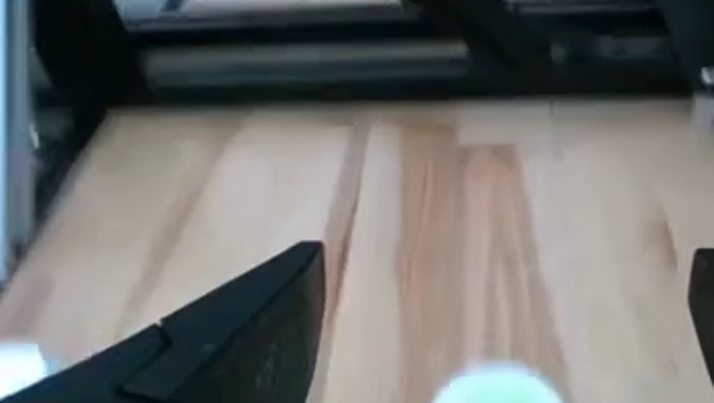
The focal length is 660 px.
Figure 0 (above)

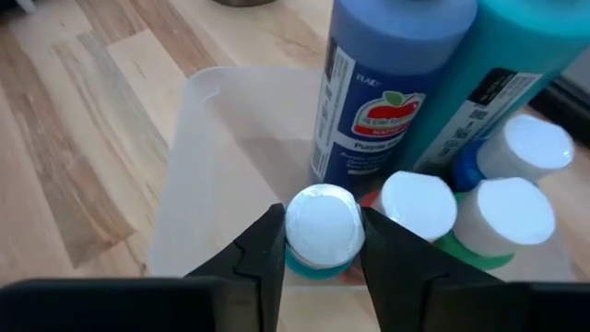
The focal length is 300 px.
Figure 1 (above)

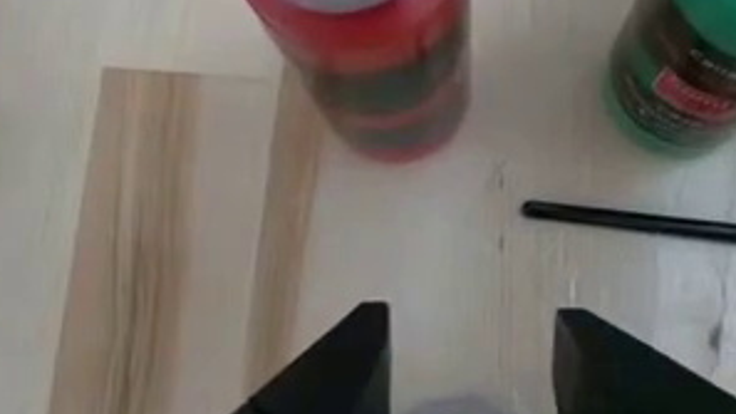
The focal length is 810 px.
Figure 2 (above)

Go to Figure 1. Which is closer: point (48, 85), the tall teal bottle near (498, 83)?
Of the tall teal bottle near (498, 83) and point (48, 85), the one nearer the lens is the tall teal bottle near (498, 83).
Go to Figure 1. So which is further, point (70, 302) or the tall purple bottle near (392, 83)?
As for point (70, 302) and the tall purple bottle near (392, 83), the farther away is the tall purple bottle near (392, 83).
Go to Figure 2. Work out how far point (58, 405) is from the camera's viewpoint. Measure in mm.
The distance between the lens and point (58, 405) is 183 millimetres.
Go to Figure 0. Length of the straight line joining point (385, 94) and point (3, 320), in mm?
The distance separating point (385, 94) and point (3, 320) is roughly 193 millimetres.
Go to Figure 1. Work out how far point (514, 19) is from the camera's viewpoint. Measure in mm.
From the lens, point (514, 19) is about 98 millimetres away.
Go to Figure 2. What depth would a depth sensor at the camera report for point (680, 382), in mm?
From the look of it, point (680, 382) is 79 millimetres from the camera.
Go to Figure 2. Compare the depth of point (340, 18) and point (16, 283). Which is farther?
Measured from the camera, the farther of point (340, 18) and point (16, 283) is point (16, 283).
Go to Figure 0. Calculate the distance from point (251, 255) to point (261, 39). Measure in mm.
From point (251, 255) to point (261, 39) it is 151 millimetres.
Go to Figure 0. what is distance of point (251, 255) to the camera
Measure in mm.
Point (251, 255) lies at roughly 290 millimetres from the camera.
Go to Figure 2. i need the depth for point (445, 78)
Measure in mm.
The distance from the camera to point (445, 78) is 138 millimetres.
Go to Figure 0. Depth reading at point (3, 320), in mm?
Relative to the camera, point (3, 320) sits at a depth of 288 millimetres.
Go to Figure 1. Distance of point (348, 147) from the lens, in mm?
Looking through the camera, point (348, 147) is about 153 millimetres away.
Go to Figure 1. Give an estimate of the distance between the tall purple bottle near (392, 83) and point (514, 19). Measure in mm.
Going straight from the tall purple bottle near (392, 83) to point (514, 19) covers 43 millimetres.
